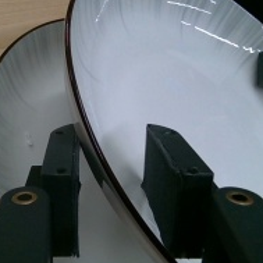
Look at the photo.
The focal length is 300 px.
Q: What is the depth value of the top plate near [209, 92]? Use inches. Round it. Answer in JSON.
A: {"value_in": 7}
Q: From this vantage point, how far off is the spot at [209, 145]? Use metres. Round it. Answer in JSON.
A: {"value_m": 0.17}
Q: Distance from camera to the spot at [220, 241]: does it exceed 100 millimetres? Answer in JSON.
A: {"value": false}
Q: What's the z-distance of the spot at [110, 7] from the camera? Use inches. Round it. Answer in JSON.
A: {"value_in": 6}
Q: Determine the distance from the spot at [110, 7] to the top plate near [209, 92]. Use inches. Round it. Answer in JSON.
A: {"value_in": 3}
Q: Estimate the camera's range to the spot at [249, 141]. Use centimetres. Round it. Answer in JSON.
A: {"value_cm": 19}
